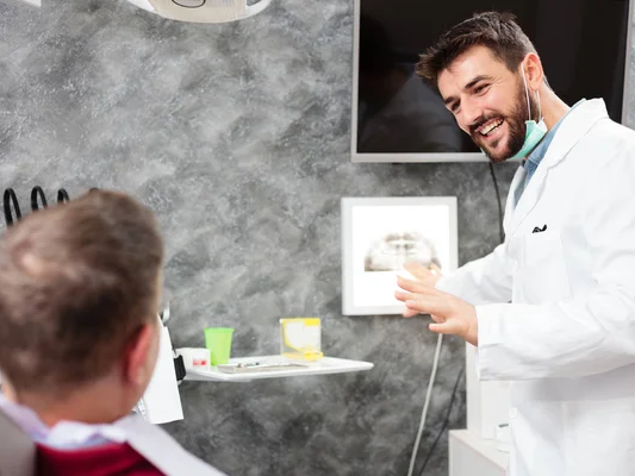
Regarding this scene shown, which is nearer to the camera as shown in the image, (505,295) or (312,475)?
(505,295)

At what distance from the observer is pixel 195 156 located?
2677 mm

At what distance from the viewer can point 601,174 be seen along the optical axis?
1670 millimetres

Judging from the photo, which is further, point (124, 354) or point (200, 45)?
point (200, 45)

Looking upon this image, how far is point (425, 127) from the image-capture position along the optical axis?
2.75m

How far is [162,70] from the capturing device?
2.65 m

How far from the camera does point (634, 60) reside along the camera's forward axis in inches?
116

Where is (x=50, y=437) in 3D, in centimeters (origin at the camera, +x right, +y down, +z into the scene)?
(-28, 21, 85)

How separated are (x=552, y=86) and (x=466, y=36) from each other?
92cm

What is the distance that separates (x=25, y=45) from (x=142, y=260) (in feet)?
6.53

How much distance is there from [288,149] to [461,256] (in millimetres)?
723

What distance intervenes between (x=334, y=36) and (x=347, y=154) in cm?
40

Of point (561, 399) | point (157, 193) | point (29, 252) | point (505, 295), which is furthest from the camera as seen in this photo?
point (157, 193)

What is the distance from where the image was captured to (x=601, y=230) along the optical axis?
5.31 feet

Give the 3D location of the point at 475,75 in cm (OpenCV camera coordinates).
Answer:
(39, -40, 197)

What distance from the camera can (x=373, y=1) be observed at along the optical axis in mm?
2638

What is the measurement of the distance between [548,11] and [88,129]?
5.22ft

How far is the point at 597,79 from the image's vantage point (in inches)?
110

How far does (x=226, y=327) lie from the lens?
269 centimetres

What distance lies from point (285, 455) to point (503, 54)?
153cm

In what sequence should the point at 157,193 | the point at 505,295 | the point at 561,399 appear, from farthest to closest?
the point at 157,193 → the point at 505,295 → the point at 561,399

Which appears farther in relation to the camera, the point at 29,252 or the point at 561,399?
the point at 561,399

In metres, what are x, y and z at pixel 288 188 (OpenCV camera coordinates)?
(-0.10, -0.17, 2.73)
